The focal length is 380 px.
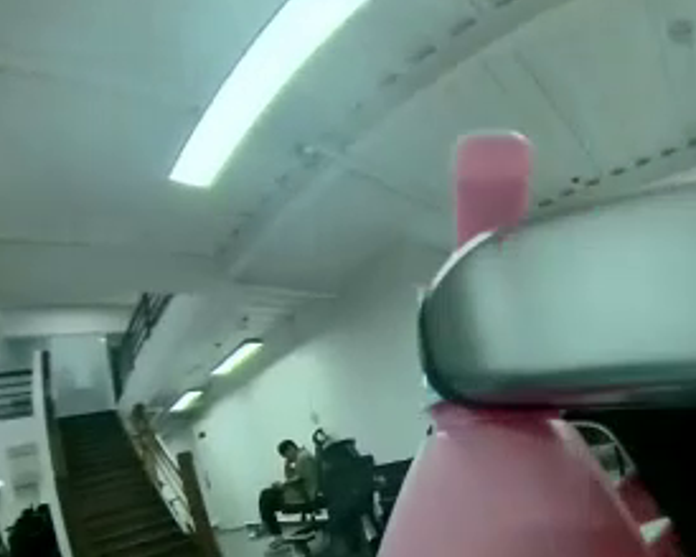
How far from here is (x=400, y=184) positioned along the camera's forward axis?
3.033m

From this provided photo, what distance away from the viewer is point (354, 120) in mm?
2514

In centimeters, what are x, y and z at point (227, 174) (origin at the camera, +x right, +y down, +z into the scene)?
(-77.1, -66.4, 271.2)

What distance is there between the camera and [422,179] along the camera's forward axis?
2.999 m

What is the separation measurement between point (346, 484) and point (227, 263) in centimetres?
204.1

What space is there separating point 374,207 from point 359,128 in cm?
84.2

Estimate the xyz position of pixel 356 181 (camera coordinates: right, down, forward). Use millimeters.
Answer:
(45, -676, 2938)

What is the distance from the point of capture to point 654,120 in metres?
2.379

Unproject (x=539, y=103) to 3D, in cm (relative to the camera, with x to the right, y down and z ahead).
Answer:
(110.9, -121.6, 235.9)

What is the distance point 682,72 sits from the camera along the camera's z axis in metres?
1.938

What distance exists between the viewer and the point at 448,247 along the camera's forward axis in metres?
3.962

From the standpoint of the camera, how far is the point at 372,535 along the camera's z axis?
81.86 inches

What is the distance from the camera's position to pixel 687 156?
100.30 inches

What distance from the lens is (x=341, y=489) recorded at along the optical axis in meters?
2.143

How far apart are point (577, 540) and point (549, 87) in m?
2.766
